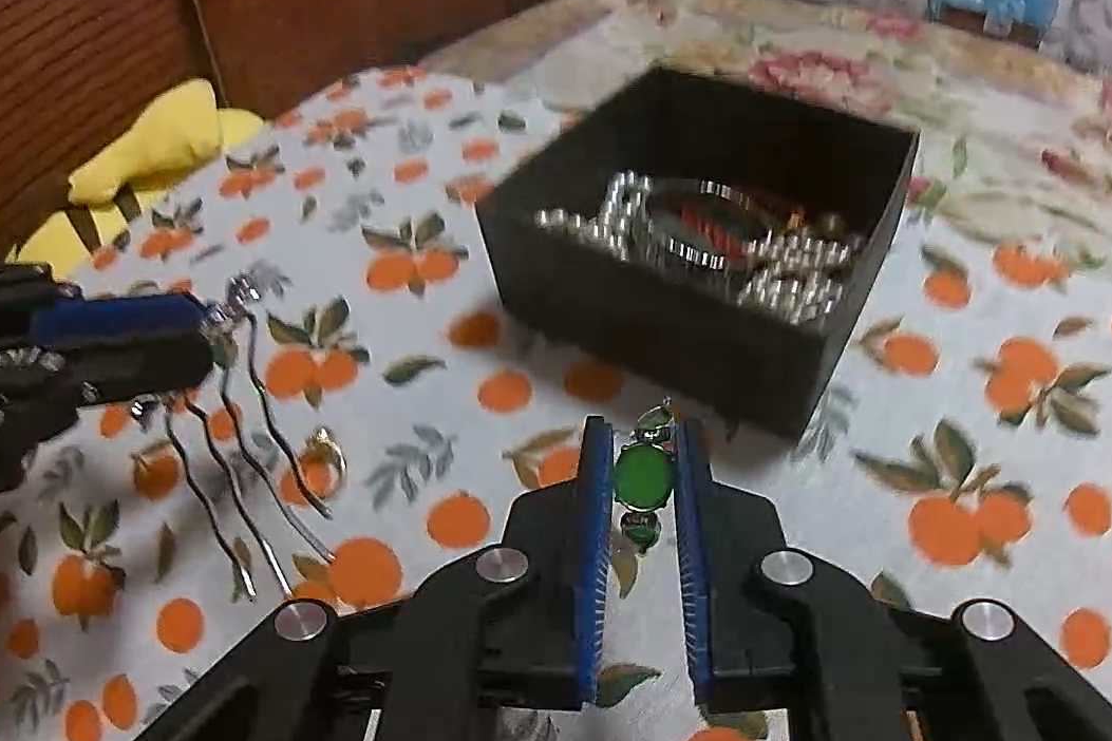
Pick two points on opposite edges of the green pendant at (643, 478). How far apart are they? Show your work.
Real size ~ 1.2 cm
Opposite edges: (643, 442), (643, 509)
Size in the image = 509 - 442 = 67 px
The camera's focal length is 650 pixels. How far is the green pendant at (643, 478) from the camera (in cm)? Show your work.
Depth = focal length * real size / size in the image = 650 * 1.2 / 67 = 11.6 cm
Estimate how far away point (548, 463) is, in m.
0.209
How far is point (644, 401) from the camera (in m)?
0.227
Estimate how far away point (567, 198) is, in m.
0.266
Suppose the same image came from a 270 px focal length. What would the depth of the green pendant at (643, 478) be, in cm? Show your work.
Depth = focal length * real size / size in the image = 270 * 1.2 / 67 = 4.8 cm
